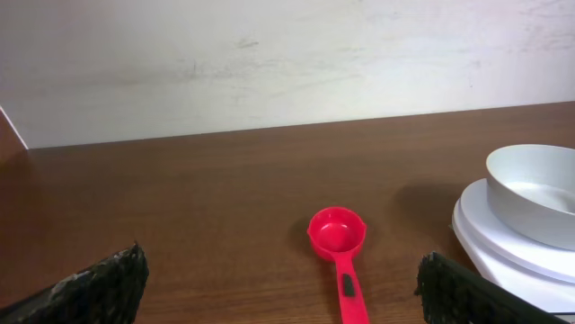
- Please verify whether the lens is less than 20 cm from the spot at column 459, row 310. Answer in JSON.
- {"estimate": true}
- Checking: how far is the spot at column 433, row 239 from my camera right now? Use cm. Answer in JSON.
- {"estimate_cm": 32}
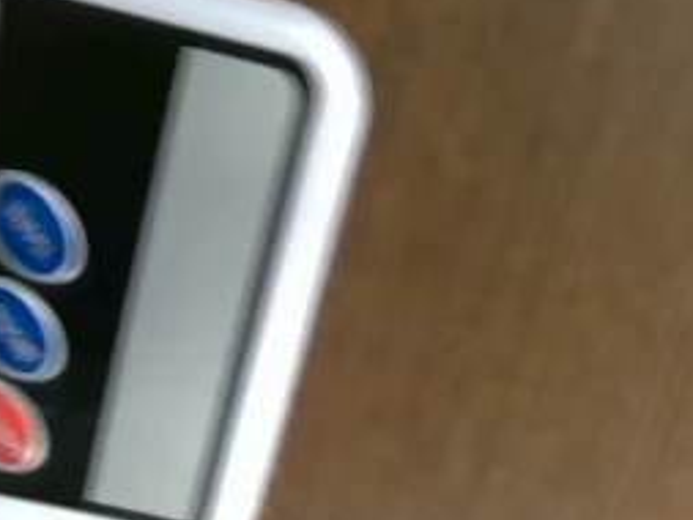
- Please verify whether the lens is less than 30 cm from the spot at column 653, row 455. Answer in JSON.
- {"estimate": true}
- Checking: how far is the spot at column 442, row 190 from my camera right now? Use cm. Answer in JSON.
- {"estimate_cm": 13}
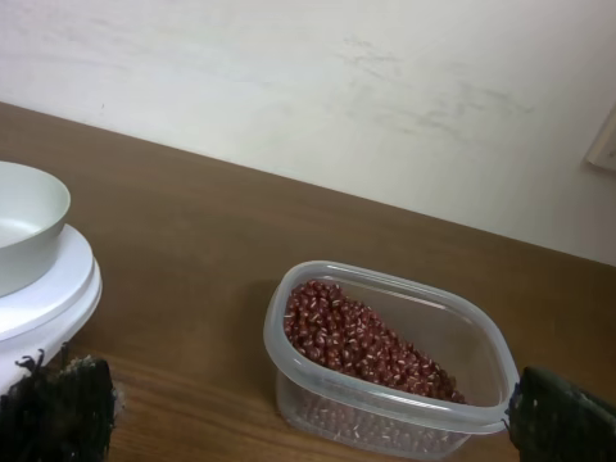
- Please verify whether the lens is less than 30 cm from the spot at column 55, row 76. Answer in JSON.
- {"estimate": false}
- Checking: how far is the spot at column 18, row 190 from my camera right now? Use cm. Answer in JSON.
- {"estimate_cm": 31}
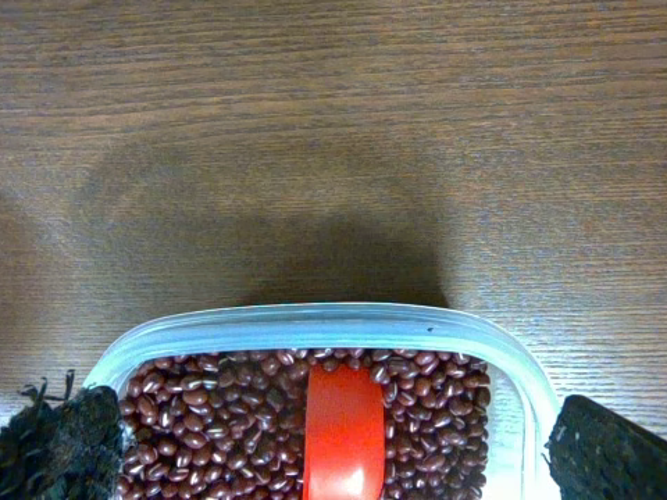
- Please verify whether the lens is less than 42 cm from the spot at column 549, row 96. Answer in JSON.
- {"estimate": true}
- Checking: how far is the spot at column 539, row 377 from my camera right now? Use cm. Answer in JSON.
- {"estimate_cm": 13}
